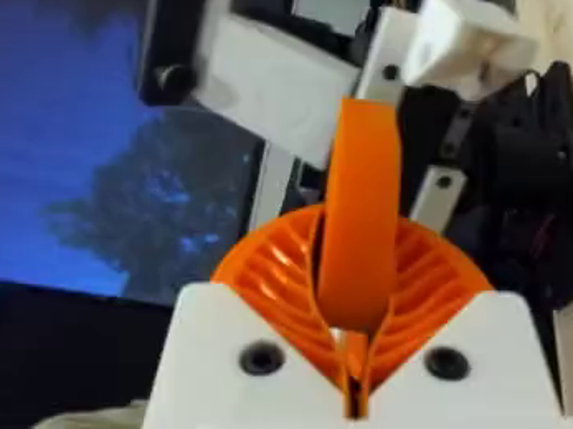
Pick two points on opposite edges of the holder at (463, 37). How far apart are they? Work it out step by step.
True size ≈ 3.9 cm
Edges: (458, 92), (485, 2)
Apparent size = sqrt((485 - 458)^2 + (92 - 2)^2) = 94 px
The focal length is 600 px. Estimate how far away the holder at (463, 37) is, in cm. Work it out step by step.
Distance from the camera = focal length * true size / apparent size = 600 * 3.9 / 94 = 24.9 cm
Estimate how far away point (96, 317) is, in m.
1.763
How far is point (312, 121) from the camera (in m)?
0.323
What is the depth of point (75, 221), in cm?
210.5
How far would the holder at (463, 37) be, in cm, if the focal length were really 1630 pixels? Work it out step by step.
Distance from the camera = focal length * true size / apparent size = 1630 * 3.9 / 94 = 67.6 cm
